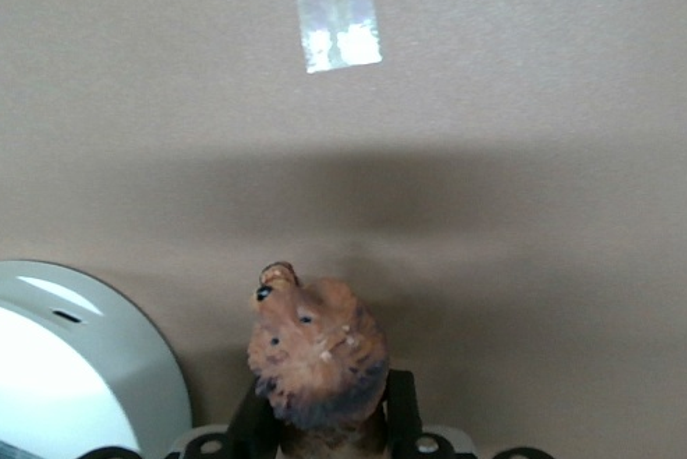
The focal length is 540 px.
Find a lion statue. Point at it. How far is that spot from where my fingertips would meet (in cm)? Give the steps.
Where the fingertips would meet: pixel (331, 404), depth ~ 16.4 cm
Lion statue: pixel (317, 364), depth ~ 11.9 cm
Forward = object depth - fingertip depth = 11.9 - 16.4 = -4.5 cm
Right of the fingertips ~ 0.0 cm
Down from the fingertips ~ -2.6 cm
Total distance = sqrt(forward**2 + right**2 + down**2) = sqrt((-4.5)**2 + 0.0**2 + (-2.6)**2) = 5.2 cm
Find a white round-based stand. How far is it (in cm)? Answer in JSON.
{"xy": [28, 377], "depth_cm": 15.8}
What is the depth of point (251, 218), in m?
0.18
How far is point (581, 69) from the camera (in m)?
0.17
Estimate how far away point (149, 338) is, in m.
0.18
